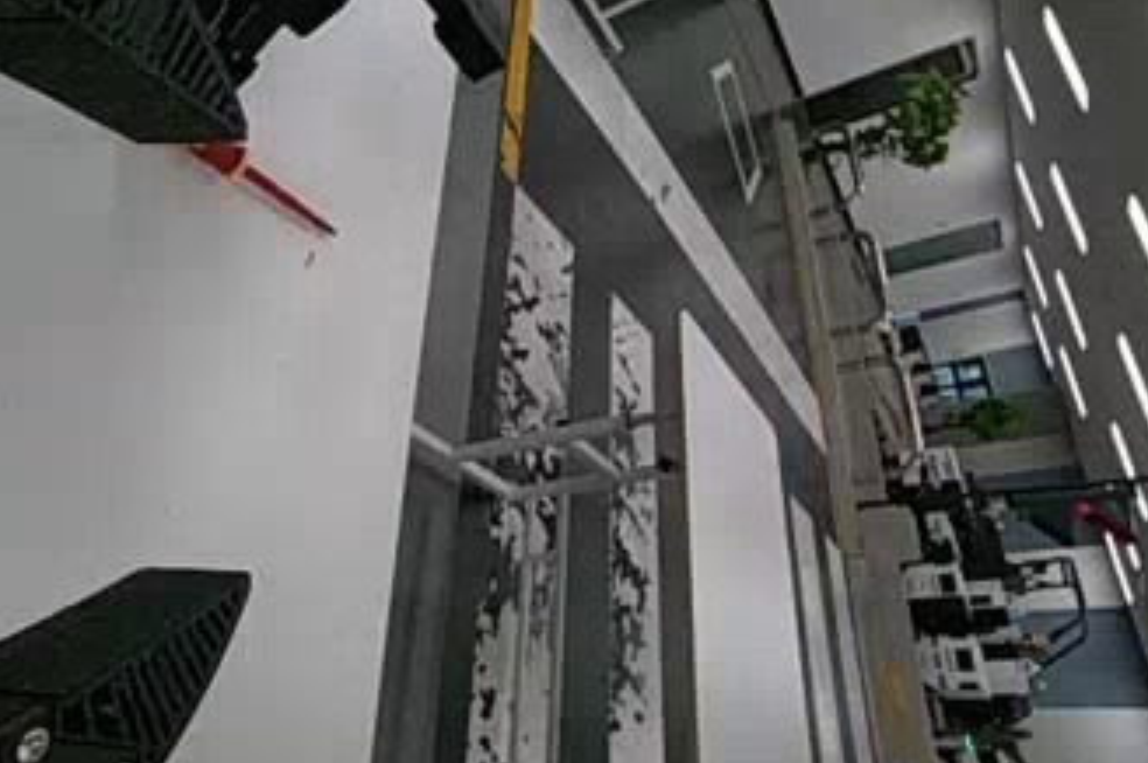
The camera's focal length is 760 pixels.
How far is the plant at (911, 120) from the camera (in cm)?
740.6
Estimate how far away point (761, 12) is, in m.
8.451
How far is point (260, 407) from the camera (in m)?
0.525
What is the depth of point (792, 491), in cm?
503.2
